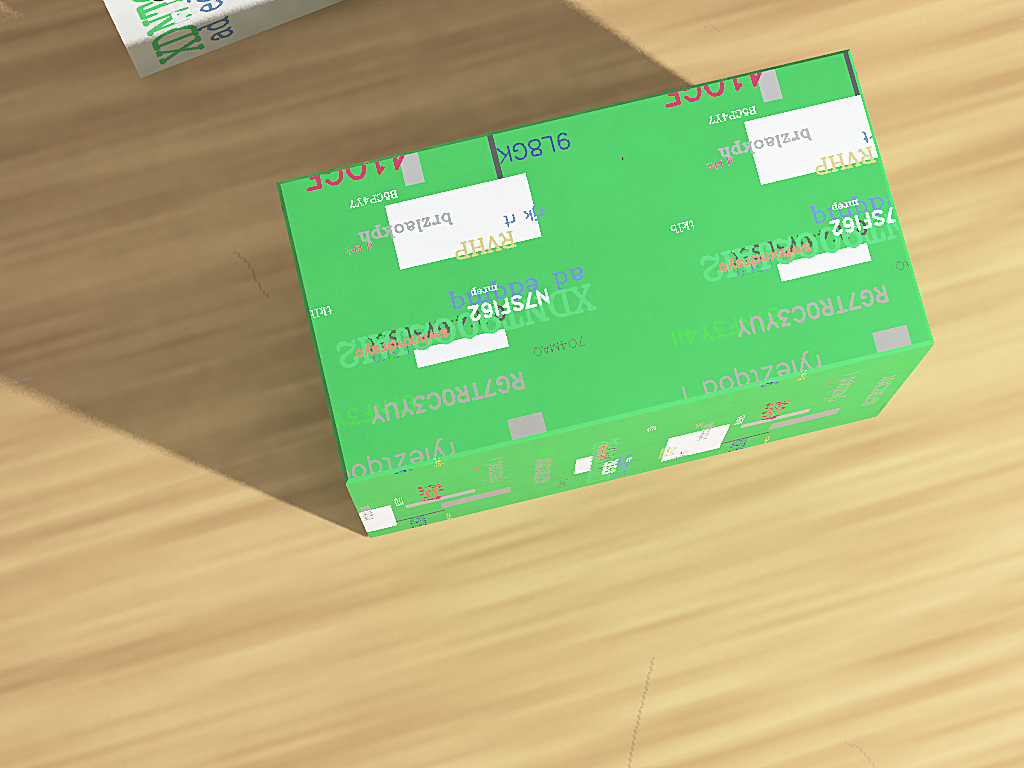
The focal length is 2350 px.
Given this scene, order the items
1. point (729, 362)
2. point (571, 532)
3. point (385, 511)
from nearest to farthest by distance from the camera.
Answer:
1. point (729, 362)
2. point (385, 511)
3. point (571, 532)

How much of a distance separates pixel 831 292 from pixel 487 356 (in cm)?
6.9

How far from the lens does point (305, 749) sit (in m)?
0.524

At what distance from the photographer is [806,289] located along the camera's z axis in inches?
18.32

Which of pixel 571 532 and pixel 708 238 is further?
pixel 571 532

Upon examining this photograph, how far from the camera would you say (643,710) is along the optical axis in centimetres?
52.6

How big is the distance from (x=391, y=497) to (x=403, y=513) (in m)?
0.024

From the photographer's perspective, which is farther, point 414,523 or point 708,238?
point 414,523

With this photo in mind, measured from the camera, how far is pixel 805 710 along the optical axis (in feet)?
1.724

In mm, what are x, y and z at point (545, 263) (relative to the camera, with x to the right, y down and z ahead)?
(7, -24, 466)

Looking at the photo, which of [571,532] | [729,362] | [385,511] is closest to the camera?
[729,362]

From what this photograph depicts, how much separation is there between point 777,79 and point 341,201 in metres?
0.091

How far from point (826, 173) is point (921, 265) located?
8.4cm

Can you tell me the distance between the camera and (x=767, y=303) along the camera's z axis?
1.525 ft

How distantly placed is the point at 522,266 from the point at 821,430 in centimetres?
10.5

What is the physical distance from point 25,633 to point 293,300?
0.097 m

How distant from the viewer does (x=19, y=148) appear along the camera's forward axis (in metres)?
0.552

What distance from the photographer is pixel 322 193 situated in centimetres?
47.0

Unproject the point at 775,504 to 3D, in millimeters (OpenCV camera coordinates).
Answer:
(60, 27, 535)

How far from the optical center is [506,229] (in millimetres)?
468

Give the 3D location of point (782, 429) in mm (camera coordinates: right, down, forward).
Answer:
(60, 10, 523)

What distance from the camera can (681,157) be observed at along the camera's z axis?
1.545 feet

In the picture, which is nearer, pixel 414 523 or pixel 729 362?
pixel 729 362
